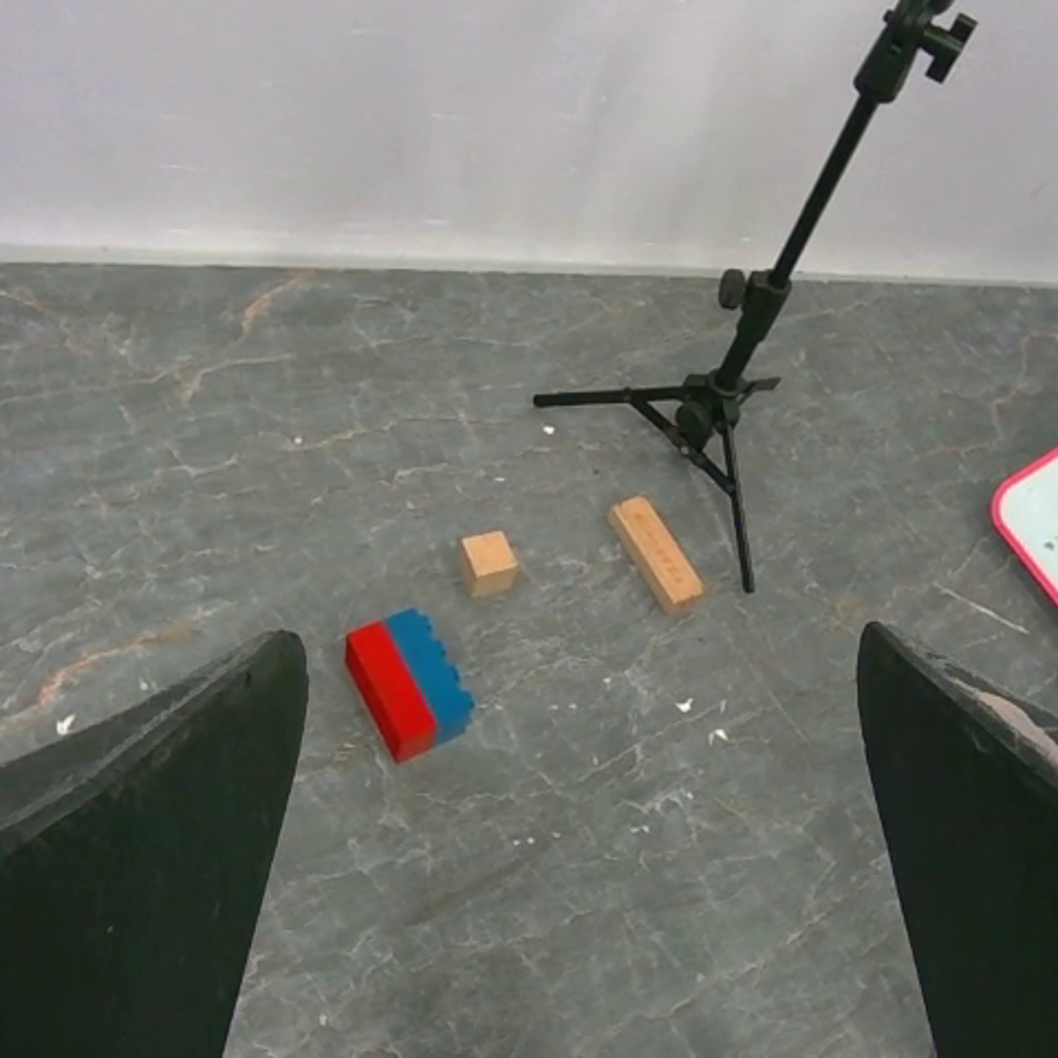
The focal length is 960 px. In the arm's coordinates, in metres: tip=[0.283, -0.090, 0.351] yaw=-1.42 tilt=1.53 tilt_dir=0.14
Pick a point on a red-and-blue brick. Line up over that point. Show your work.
Red-and-blue brick: at (408, 682)
Going straight down, the gripper lands at: (413, 1030)
Gap right in the picture: about -0.020 m
Gap up in the picture: about 0.150 m
Picture right, in the arm's axes = (cos(yaw), sin(yaw)) = (cos(-1.42), sin(-1.42)) = (0.150, -0.989)
Picture up, in the arm's axes = (-sin(yaw), cos(yaw)) = (0.989, 0.150)
Move = gap right * picture right + gap up * picture up = -0.020 * (0.150, -0.989) + 0.150 * (0.989, 0.150) = (0.145, 0.042) m
Target = tip + move = (0.283, -0.090) + (0.145, 0.042) = (0.428, -0.048) m
Distance to move = sqrt(0.145^2 + 0.042^2) = 0.151 m
Lined up before moving (within 0.02 m)? 0.151 >= 0.02, so no
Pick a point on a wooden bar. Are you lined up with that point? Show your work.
Wooden bar: at (655, 549)
Going straight down, the gripper lands at: (413, 1030)
Gap right in the picture: about 0.117 m
Gap up in the picture: about 0.260 m
Picture right, in the arm's axes = (cos(yaw), sin(yaw)) = (cos(-1.42), sin(-1.42)) = (0.150, -0.989)
Picture up, in the arm's axes = (-sin(yaw), cos(yaw)) = (0.989, 0.150)
Move = gap right * picture right + gap up * picture up = 0.117 * (0.150, -0.989) + 0.260 * (0.989, 0.150) = (0.275, -0.077) m
Target = tip + move = (0.283, -0.090) + (0.275, -0.077) = (0.558, -0.167) m
Distance to move = sqrt(0.275^2 + (-0.077)^2) = 0.286 m
Lined up (within 0.02 m)? 0.286 >= 0.02, so no
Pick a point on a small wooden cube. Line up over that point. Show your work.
Small wooden cube: at (488, 563)
Going straight down, the gripper lands at: (413, 1030)
Gap right in the picture: about 0.016 m
Gap up in the picture: about 0.228 m
Picture right, in the arm's axes = (cos(yaw), sin(yaw)) = (cos(-1.42), sin(-1.42)) = (0.150, -0.989)
Picture up, in the arm's axes = (-sin(yaw), cos(yaw)) = (0.989, 0.150)
Move = gap right * picture right + gap up * picture up = 0.016 * (0.150, -0.989) + 0.228 * (0.989, 0.150) = (0.228, 0.018) m
Target = tip + move = (0.283, -0.090) + (0.228, 0.018) = (0.511, -0.072) m
Distance to move = sqrt(0.228^2 + 0.018^2) = 0.229 m
Lined up before moving (within 0.02 m)? 0.229 >= 0.02, so no
